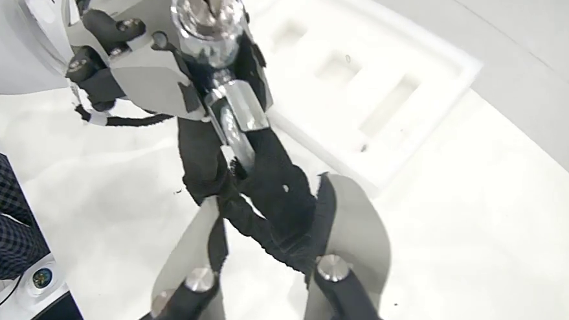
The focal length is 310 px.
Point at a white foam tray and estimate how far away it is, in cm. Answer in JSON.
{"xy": [456, 66], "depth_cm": 37.4}
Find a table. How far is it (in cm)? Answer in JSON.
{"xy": [518, 233], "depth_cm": 35.2}
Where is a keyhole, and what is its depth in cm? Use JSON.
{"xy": [202, 9], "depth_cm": 8.3}
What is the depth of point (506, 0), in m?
1.025
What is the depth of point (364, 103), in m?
0.392
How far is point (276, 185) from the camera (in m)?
0.112
